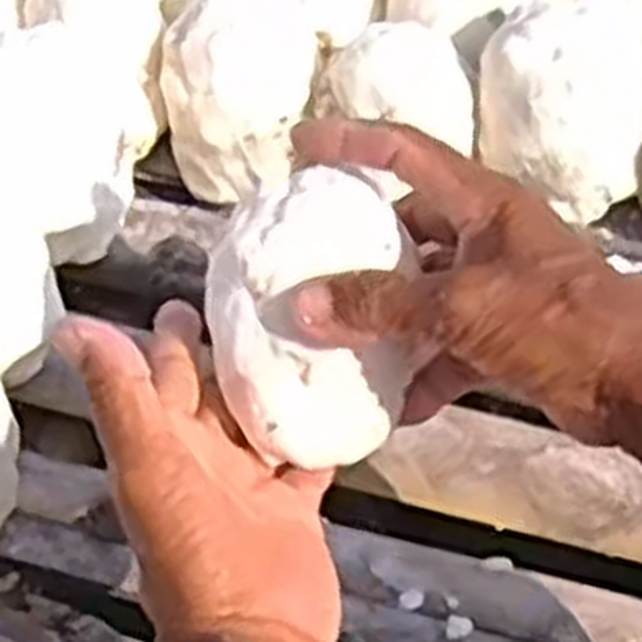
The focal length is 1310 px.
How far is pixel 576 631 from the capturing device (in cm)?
55.5

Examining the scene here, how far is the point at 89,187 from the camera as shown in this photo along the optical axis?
604 millimetres

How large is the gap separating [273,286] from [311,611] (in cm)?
11.3

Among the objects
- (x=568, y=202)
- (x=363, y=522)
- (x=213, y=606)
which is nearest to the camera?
(x=213, y=606)

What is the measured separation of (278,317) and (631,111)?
0.829 feet

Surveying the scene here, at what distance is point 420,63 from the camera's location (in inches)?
25.08

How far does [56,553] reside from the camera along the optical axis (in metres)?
0.571

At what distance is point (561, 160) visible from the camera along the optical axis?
2.055 feet

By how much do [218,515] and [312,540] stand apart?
0.059 meters

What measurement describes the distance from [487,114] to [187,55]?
0.148 meters

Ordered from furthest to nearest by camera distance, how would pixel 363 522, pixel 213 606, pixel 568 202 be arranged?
pixel 568 202
pixel 363 522
pixel 213 606

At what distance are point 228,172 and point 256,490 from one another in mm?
230

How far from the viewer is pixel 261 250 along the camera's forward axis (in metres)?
0.466

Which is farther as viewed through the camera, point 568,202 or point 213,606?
point 568,202

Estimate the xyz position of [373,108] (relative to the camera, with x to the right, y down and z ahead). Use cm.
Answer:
(2.5, -10.1, 62.0)

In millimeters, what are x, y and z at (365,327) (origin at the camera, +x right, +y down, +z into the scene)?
(15, 2, 443)

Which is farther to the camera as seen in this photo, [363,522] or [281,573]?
[363,522]

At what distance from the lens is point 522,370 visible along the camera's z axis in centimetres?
42.6

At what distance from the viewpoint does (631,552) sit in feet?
1.894

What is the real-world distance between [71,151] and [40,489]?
6.15 inches

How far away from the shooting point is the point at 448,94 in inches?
25.16

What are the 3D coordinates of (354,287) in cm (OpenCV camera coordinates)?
(1.1, -1.1, 45.0)
